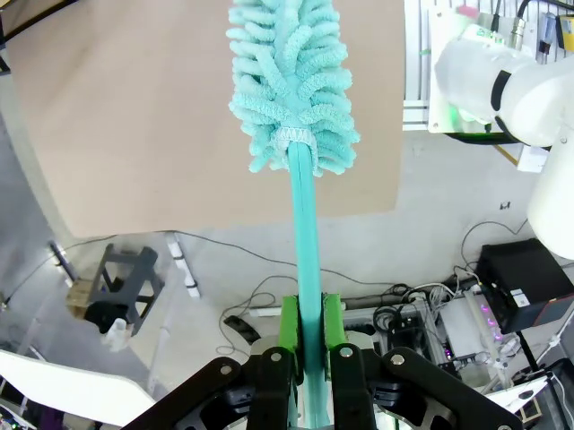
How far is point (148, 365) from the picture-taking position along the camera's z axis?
248.6 centimetres

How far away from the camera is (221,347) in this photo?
7.340ft

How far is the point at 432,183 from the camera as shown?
1444 mm

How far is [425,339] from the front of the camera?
5.337 ft

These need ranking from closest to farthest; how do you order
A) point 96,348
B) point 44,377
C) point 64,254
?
point 44,377, point 64,254, point 96,348

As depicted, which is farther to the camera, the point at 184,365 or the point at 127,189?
the point at 184,365

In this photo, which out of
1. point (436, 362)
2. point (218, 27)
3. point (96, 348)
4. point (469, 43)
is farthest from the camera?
point (96, 348)

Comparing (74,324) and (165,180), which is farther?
(74,324)

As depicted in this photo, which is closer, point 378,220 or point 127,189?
point 127,189

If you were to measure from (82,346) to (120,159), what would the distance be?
284.2 cm

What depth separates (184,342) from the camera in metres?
2.224

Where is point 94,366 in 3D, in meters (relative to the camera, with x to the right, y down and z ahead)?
(-1.975, 1.459, 2.604)

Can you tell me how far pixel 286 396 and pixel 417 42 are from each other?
1.859 feet

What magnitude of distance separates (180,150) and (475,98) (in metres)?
0.445

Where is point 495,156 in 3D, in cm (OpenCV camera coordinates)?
(99.4, -31.7, 135.9)

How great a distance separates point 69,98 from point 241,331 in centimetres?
192.0

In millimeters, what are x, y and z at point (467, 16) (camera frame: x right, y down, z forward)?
(304, -354, 426)

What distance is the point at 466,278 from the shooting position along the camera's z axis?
181.4 cm

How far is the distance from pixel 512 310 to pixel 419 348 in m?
0.567

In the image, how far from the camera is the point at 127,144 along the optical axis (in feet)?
1.424

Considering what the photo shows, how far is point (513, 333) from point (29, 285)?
3.466 metres

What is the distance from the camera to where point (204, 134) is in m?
0.431

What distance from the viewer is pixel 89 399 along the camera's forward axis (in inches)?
42.21
